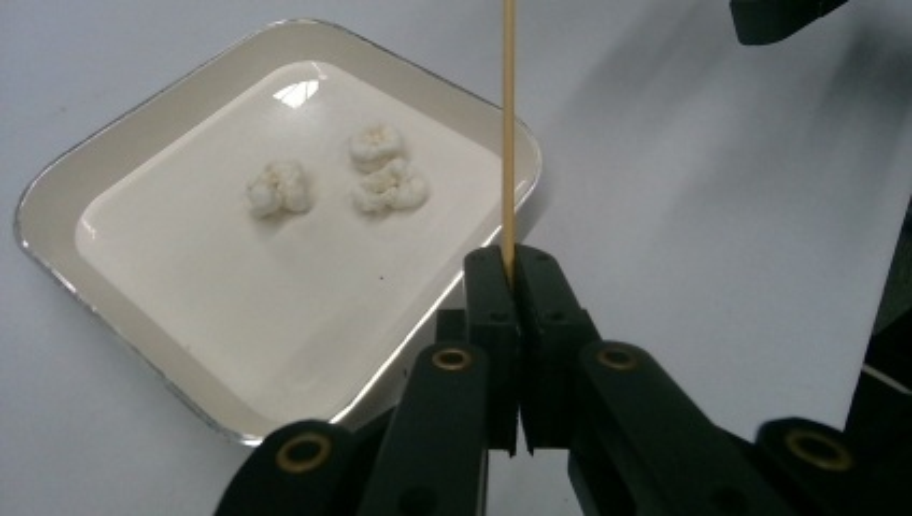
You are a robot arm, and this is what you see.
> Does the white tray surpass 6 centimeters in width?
Yes
